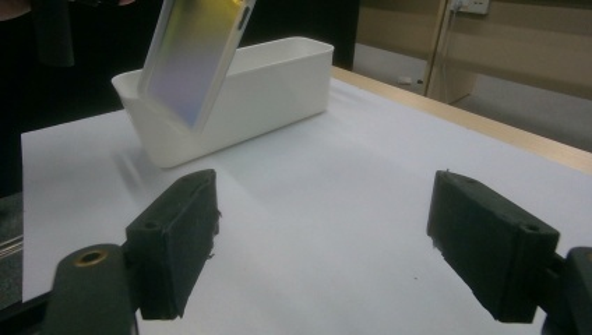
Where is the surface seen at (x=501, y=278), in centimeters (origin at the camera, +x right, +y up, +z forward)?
(4.3, -2.3, 6.2)

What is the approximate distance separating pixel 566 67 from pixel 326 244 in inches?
59.77

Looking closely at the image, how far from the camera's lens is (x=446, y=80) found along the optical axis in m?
1.60

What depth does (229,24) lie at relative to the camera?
20.5 cm

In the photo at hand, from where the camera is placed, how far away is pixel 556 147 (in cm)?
40.6

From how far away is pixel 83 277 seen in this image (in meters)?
0.06

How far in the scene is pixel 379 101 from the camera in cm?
49.3

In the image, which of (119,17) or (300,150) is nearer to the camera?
(300,150)

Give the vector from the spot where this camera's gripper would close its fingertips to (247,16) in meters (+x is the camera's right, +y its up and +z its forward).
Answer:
(-0.040, 0.106, 0.087)

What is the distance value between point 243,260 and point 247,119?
0.618ft

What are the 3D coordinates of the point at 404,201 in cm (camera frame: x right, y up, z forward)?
(10.8, -3.4, 30.2)

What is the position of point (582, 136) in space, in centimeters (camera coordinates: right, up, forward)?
(148.8, 16.2, 156.3)

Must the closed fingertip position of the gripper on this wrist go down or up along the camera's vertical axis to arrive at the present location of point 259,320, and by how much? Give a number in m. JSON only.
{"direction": "down", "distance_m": 0.100}

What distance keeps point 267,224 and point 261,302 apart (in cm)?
7.7

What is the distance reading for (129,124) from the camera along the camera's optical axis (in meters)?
0.44

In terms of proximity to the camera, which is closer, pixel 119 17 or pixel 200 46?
pixel 200 46

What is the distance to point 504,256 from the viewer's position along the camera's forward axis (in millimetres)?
61

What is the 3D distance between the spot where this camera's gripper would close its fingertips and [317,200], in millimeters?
197

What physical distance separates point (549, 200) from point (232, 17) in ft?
1.09

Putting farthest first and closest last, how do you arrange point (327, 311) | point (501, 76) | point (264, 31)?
1. point (501, 76)
2. point (264, 31)
3. point (327, 311)

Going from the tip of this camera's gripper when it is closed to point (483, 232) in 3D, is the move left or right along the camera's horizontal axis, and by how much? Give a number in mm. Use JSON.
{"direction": "right", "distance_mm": 33}

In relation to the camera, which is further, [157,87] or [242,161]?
[242,161]

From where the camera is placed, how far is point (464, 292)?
0.728 ft

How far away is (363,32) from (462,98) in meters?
0.71

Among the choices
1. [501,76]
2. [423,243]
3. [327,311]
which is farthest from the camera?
[501,76]

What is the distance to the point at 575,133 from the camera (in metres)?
1.59

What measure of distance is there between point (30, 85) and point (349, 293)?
821 mm
